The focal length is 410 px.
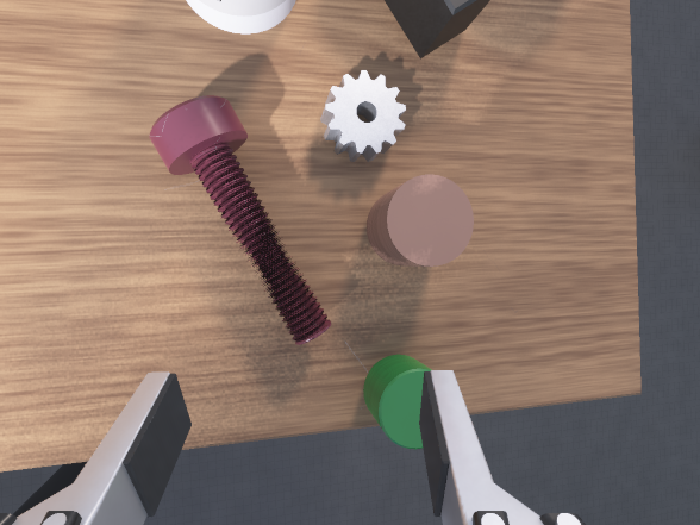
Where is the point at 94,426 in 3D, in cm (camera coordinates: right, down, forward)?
(-11.9, 7.7, 19.1)

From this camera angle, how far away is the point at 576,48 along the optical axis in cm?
24.2

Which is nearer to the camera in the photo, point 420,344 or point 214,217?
point 214,217

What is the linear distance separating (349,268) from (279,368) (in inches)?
2.45

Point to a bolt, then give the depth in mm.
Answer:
[208, 152], 176 mm

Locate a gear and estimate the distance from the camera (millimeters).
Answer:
[369, 107], 205 millimeters

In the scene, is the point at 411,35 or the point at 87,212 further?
the point at 411,35

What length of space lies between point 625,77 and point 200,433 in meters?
0.312

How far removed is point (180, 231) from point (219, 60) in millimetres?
86

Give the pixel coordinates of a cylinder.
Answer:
(397,398)

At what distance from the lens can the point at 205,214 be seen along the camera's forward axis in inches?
7.93

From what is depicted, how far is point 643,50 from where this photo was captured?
126.1 cm

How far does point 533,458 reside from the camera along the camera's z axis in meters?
1.185

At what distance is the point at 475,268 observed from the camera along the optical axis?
0.752ft

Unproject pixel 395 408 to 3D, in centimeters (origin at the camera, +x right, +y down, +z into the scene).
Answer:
(2.1, 6.7, 18.6)

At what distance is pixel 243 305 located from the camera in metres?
0.205

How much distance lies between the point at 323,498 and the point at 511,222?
41.77 inches

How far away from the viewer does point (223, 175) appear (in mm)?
177

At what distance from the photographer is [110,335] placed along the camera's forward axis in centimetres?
19.3
